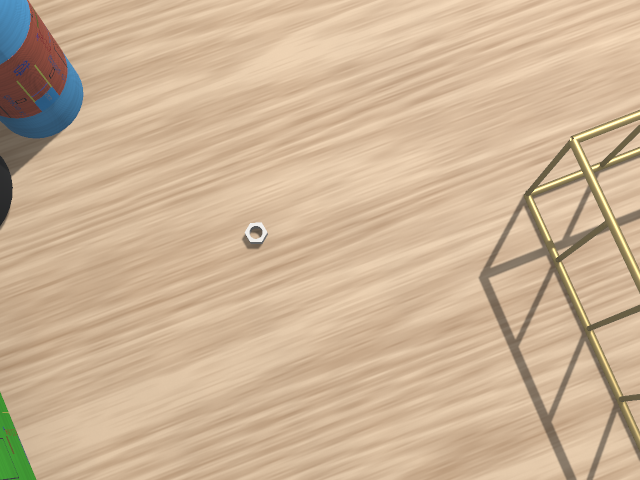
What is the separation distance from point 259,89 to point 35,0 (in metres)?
0.17

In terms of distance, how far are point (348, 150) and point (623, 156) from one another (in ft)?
0.59

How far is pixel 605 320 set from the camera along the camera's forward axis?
1.776 ft

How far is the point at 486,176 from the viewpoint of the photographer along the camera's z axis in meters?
0.61

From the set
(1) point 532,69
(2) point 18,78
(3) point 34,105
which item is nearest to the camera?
(2) point 18,78

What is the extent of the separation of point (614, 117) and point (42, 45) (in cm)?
37.0

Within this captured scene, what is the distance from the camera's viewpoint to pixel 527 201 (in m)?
0.60

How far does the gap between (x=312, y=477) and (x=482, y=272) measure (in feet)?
0.56

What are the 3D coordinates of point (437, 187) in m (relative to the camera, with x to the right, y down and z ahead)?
(0.078, -0.035, 0.606)

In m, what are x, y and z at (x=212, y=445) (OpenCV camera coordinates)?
(-0.067, 0.128, 0.571)

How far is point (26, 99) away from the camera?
0.55 metres

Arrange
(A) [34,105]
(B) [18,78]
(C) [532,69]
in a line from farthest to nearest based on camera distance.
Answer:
(C) [532,69]
(A) [34,105]
(B) [18,78]

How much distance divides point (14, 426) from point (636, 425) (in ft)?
1.27

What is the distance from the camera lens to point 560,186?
1.987ft

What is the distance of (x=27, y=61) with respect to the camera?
51.9 centimetres

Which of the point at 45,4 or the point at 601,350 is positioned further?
the point at 45,4

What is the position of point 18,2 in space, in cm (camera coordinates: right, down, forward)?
(-16.0, -12.6, 48.7)

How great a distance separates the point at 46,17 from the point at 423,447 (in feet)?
1.26

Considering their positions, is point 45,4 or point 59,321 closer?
point 59,321

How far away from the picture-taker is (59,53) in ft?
1.85

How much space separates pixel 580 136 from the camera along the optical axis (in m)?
0.49

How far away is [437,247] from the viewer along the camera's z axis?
597mm

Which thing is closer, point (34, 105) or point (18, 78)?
point (18, 78)
